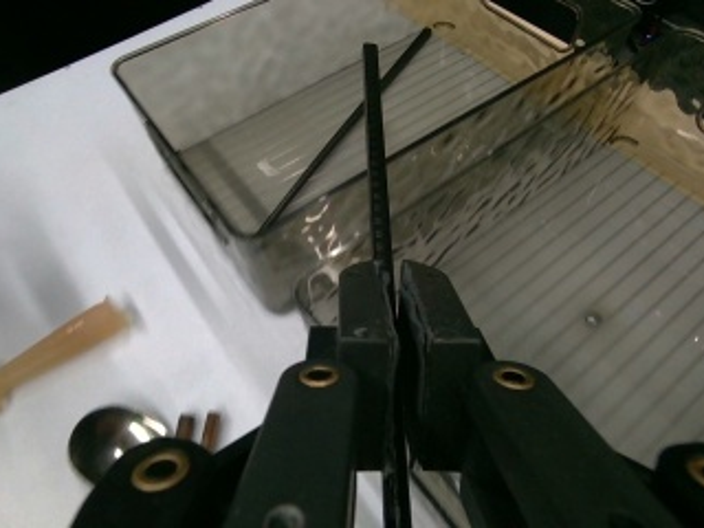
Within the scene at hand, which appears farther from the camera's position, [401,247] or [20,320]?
[20,320]

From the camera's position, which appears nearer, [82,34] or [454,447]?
[454,447]

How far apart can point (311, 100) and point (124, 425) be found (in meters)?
0.25

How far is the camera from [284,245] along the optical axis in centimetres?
21.0

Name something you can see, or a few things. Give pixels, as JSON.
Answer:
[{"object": "thin black chopstick", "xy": [375, 166]}]

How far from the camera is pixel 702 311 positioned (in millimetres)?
251

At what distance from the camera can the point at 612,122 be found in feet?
0.97

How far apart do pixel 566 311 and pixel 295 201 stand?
0.17 meters

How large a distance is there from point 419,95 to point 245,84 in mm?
123

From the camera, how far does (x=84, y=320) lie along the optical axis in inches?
9.76

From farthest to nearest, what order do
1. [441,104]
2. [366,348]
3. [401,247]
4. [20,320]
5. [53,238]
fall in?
[441,104], [53,238], [20,320], [401,247], [366,348]

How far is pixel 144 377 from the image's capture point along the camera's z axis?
246 mm

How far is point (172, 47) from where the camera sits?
10.88 inches

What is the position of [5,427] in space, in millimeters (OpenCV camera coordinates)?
(-175, 83, 236)

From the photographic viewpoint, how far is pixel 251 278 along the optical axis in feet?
0.77

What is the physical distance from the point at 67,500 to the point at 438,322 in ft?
0.74

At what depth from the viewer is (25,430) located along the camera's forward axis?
0.23m

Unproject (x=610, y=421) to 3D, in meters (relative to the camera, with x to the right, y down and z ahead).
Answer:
(0.120, 0.073, 0.224)
